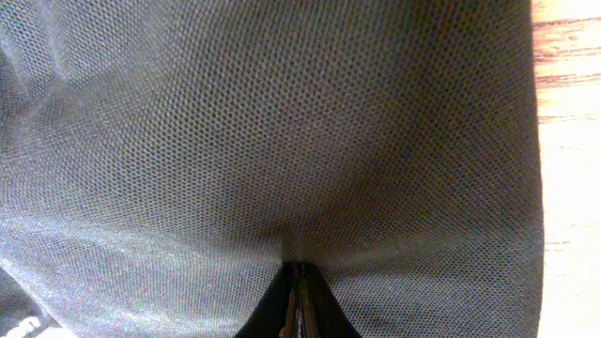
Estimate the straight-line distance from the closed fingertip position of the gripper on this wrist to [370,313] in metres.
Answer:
0.03

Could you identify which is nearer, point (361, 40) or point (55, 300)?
point (361, 40)

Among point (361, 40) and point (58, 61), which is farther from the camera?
point (58, 61)

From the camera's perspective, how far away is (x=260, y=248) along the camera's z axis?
94 mm

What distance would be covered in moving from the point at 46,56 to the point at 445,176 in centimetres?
12.4

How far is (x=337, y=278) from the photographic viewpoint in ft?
0.32

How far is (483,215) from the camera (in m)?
0.09

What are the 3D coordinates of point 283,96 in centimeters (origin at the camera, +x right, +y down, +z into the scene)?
(-0.4, -1.8, 7.7)

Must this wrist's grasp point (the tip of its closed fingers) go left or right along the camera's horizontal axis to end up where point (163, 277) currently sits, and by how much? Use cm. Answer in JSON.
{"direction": "left", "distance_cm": 4.8}

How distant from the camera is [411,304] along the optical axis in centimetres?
9.8

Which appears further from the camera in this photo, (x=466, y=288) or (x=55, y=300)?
(x=55, y=300)

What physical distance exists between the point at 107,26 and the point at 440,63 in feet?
0.29

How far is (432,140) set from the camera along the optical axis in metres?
0.08

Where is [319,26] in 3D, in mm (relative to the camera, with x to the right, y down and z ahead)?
(5, -33, 71)

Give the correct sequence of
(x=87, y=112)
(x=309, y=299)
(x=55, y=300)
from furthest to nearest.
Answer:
(x=55, y=300) → (x=87, y=112) → (x=309, y=299)

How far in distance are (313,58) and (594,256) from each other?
9.8 centimetres

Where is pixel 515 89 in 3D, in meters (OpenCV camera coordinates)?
(0.054, -0.019, 0.074)

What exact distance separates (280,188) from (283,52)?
0.04 m

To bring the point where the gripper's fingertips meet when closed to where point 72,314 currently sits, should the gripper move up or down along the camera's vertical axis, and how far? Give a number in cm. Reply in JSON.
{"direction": "down", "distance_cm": 2.9}

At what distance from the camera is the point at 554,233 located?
0.09m

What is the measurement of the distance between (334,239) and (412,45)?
0.187 feet

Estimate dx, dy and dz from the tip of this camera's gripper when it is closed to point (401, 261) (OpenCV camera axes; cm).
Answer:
(3.3, -0.5, 0.1)

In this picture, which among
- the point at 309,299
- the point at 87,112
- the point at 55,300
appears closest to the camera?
the point at 309,299

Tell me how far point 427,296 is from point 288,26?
0.09 metres

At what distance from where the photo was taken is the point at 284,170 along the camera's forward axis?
3.30 inches

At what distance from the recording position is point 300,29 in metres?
0.07

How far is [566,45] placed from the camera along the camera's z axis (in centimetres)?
6.7
